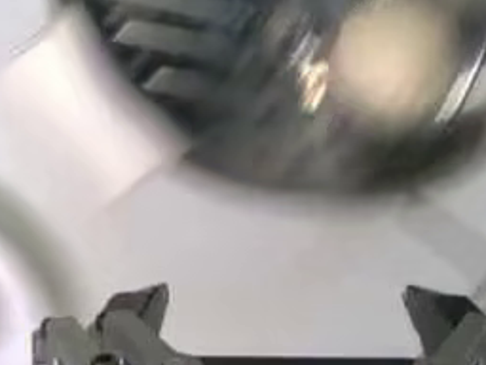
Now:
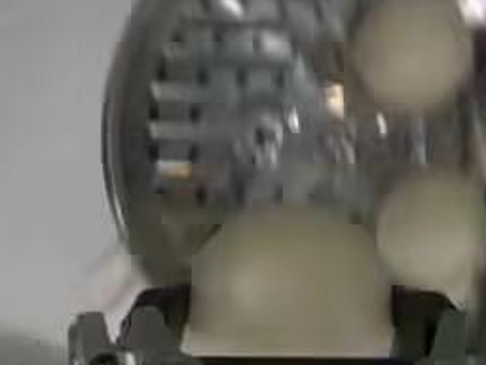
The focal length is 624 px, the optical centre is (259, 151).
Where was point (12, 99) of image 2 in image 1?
out of view
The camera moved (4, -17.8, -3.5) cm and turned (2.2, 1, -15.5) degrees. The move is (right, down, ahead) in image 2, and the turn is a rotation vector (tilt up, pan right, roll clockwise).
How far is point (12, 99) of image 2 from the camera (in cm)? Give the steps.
In image 1: out of view, so can't triangulate
Depth by eye: about 47.7 cm
